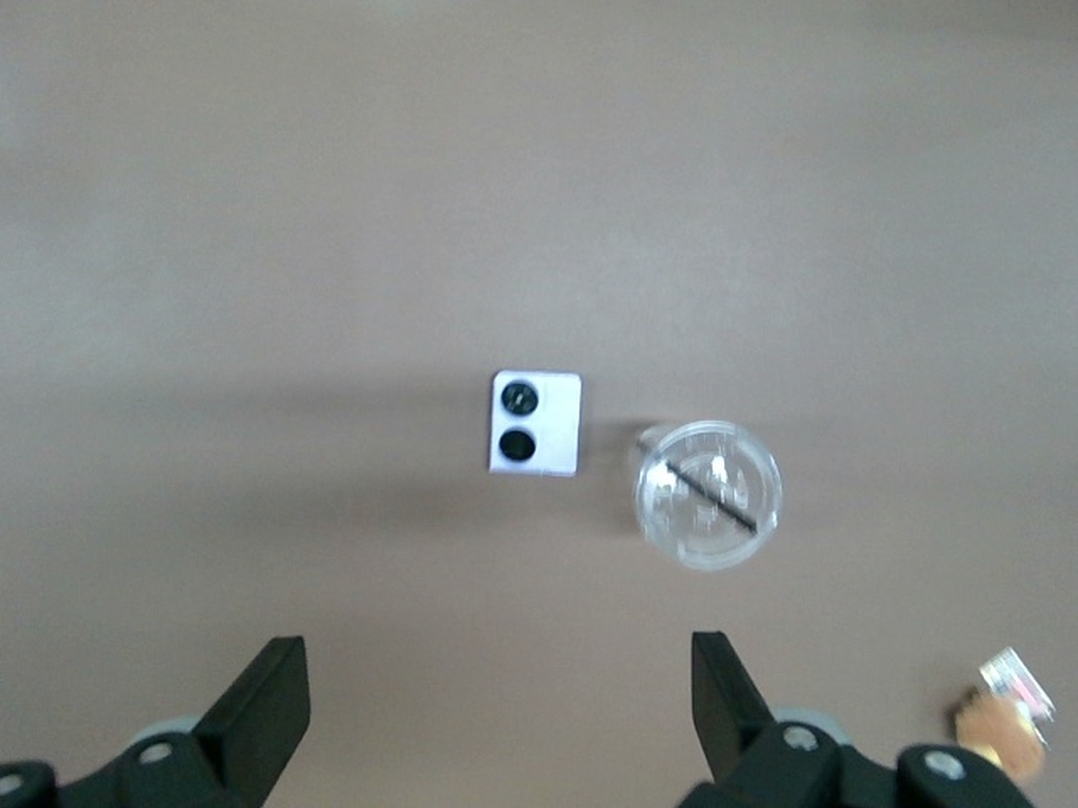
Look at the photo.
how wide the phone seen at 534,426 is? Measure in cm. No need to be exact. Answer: 8 centimeters
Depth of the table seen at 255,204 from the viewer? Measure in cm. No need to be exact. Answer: 54 centimeters
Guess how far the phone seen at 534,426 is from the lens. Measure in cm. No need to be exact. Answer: 56 centimeters
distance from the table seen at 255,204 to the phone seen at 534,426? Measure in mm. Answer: 298 millimeters
